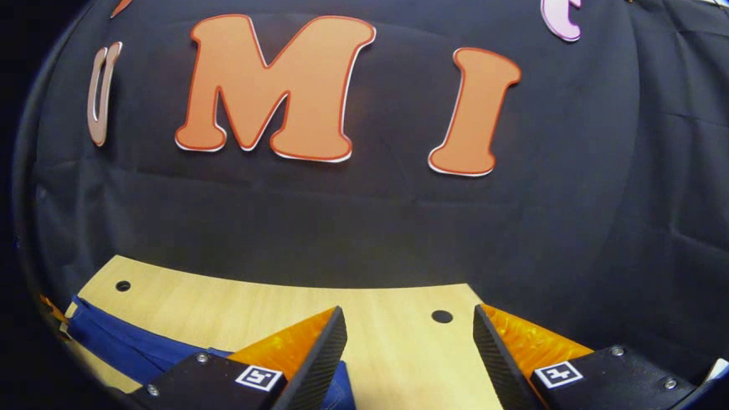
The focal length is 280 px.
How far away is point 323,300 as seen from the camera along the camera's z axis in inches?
24.60

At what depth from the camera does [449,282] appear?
2.391ft

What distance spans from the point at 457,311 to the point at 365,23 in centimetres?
77.0

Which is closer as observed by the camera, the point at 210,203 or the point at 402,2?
the point at 402,2

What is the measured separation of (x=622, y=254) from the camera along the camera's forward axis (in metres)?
0.515

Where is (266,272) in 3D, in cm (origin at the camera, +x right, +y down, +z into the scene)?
(-24.9, 19.0, 62.7)

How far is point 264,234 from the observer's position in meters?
0.572

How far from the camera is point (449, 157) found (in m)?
0.539

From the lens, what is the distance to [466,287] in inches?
29.08

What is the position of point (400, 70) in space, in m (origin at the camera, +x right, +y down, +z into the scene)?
(0.060, -0.286, 0.446)

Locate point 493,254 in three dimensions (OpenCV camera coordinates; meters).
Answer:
(0.365, 0.167, 0.699)

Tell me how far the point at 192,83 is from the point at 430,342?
0.765 m

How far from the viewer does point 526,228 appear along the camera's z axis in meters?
0.669

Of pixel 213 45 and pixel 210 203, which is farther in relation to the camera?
pixel 210 203

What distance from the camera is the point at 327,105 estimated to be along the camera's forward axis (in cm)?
45.6

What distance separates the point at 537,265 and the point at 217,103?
1001mm

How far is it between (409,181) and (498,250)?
0.379 m

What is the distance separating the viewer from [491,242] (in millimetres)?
673

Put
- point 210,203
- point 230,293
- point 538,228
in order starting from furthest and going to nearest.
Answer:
point 538,228 → point 230,293 → point 210,203

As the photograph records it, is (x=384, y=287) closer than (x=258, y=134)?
No

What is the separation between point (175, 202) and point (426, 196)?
1.879 ft

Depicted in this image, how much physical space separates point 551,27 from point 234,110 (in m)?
0.779

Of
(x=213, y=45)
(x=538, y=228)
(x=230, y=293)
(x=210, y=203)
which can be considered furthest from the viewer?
(x=538, y=228)
